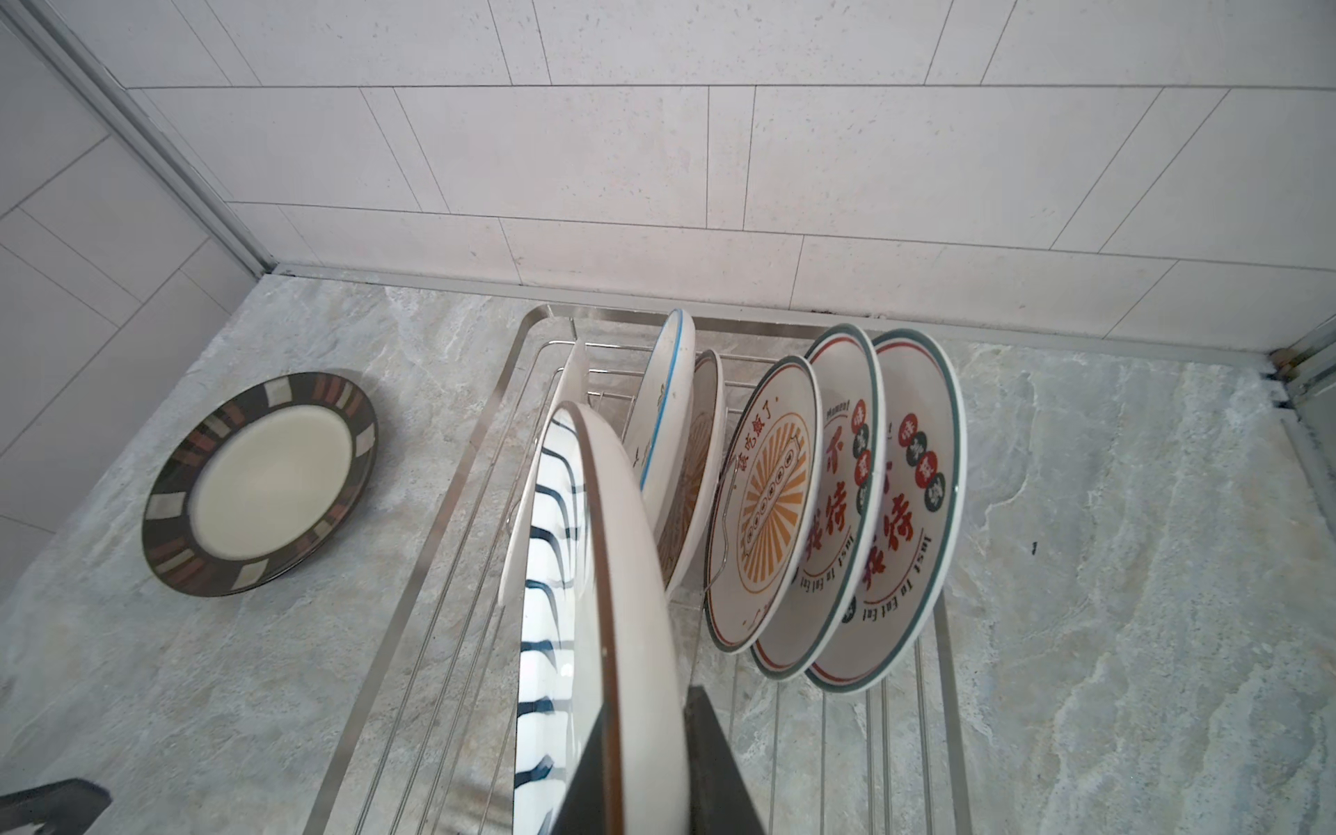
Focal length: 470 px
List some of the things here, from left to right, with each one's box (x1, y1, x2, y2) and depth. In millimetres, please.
1. brown rimmed plate: [142, 372, 376, 597], 471 mm
2. metal dish rack: [305, 305, 971, 835], 348 mm

